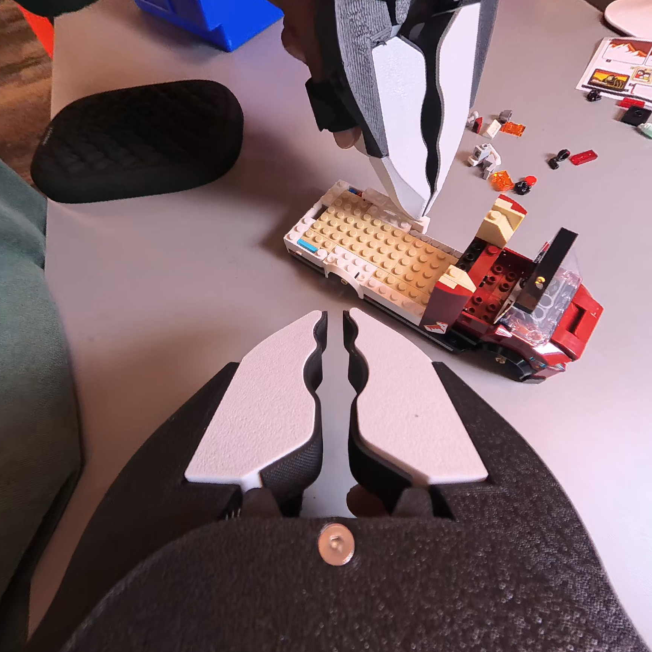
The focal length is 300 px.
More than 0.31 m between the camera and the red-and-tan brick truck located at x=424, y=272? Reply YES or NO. NO.
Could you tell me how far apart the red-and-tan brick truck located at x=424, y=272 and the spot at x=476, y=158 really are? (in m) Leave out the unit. 0.128
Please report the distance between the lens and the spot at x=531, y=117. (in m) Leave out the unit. 0.252
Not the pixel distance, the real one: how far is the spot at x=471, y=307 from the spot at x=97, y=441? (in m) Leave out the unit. 0.234
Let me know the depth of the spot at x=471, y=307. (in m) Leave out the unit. 0.162
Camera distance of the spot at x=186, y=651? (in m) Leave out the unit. 0.039
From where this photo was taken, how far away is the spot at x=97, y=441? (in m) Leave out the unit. 0.187
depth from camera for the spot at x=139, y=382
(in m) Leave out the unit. 0.200
